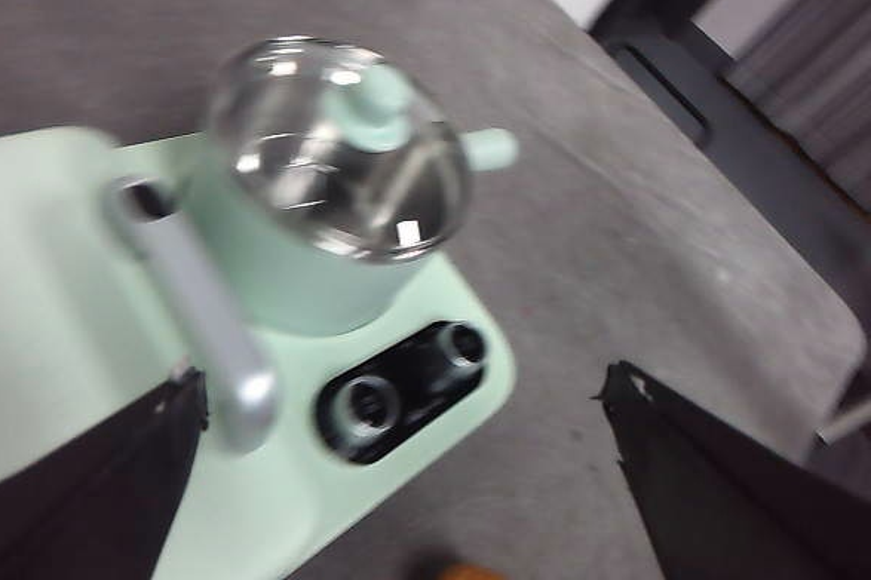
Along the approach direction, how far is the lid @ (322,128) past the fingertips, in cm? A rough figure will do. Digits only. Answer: 26
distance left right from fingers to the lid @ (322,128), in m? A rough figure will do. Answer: left: 0.05
